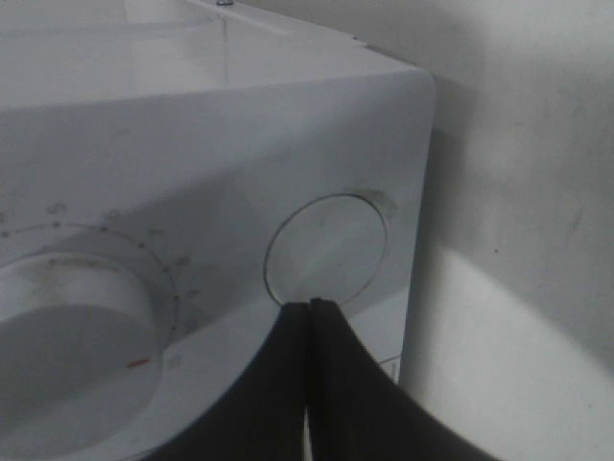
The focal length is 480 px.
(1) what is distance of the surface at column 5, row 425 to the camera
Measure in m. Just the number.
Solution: 0.089
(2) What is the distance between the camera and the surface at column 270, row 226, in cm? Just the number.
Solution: 11.5
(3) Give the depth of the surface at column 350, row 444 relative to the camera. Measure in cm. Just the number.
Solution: 6.2
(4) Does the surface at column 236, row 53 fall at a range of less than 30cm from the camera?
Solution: Yes.
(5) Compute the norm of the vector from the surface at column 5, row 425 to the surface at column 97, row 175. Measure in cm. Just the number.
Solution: 4.9
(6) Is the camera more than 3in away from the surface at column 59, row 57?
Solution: Yes.
